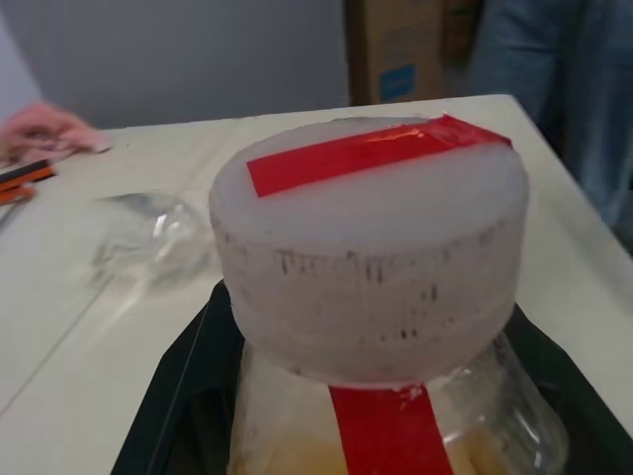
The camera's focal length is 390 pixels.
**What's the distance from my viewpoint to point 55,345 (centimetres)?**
26.3 cm

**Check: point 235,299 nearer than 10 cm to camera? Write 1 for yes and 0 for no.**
1

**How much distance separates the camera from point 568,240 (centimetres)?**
27.8 cm

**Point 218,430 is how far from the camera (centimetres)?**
6.3 cm

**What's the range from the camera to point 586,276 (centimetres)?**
25.0 cm

